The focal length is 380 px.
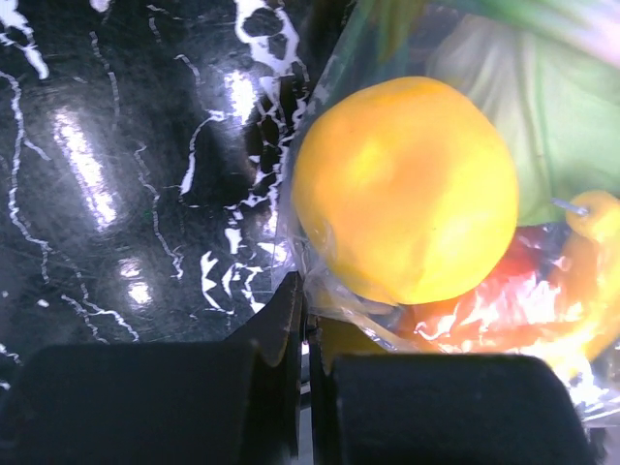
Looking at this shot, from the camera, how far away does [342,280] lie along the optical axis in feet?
0.42

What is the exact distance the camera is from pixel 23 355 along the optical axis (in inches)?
7.18

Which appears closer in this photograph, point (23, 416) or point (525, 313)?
point (23, 416)

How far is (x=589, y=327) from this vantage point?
0.13 meters

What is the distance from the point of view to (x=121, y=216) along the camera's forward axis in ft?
0.56

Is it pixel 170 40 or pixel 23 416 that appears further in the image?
pixel 170 40

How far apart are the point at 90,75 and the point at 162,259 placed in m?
0.09

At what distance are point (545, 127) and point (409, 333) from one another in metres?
0.09

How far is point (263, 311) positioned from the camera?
0.10 meters

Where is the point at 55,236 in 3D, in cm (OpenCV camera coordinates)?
(-11.4, 0.0, 16.7)

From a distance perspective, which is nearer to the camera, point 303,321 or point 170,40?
point 303,321

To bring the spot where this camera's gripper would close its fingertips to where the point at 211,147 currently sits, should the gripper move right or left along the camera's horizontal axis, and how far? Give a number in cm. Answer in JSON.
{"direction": "left", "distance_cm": 4.4}

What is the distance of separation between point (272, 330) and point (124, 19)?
0.449 feet

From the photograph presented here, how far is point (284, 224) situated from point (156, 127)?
0.247 ft

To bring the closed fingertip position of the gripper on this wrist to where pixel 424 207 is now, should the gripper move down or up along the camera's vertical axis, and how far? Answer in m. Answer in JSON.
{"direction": "up", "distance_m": 0.028}

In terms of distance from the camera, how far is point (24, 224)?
16.1cm

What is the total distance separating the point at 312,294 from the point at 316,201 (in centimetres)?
3.1

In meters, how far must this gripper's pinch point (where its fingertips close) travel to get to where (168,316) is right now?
0.09

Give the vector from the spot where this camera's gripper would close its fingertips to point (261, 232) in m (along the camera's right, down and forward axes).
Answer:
(-0.024, -0.021, 0.046)

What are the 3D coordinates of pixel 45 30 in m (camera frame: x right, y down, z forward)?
(-0.100, -0.077, 0.140)

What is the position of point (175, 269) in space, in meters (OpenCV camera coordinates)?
(-0.068, 0.017, 0.189)

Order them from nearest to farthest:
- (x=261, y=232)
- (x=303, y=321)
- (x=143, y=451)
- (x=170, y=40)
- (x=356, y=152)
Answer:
1. (x=143, y=451)
2. (x=303, y=321)
3. (x=356, y=152)
4. (x=170, y=40)
5. (x=261, y=232)

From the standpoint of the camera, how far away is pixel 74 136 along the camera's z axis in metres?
0.15

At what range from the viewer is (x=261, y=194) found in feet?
0.62

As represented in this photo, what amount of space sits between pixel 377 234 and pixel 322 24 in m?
0.11

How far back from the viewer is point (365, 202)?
120 mm

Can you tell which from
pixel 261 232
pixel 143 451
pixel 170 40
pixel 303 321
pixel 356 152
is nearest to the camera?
pixel 143 451
